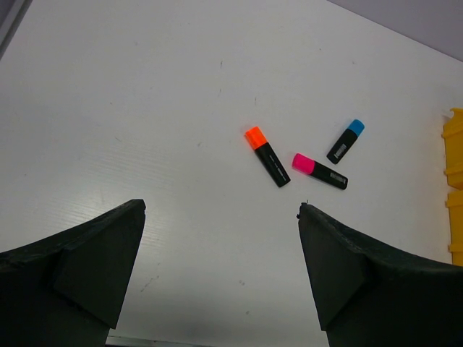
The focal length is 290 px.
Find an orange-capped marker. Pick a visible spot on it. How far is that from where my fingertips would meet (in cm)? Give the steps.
Where the fingertips would meet: at (219, 207), depth ≈ 14.9 cm
Orange-capped marker: at (256, 139), depth ≈ 44.8 cm
Ahead = object depth − fingertip depth = 44.8 − 14.9 = 29.9 cm
Right of the fingertips ≈ 4.5 cm
Down from the fingertips ≈ -7.5 cm
Total distance = √(ahead² + right² + down²) = √(29.9² + 4.5² + (-7.5)²) = 31.2 cm
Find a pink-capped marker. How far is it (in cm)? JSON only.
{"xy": [302, 164], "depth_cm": 46.4}
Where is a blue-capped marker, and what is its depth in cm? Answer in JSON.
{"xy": [351, 134], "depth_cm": 51.6}
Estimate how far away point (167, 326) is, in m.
0.354
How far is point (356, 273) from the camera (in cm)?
7.9
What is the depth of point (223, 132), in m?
0.451
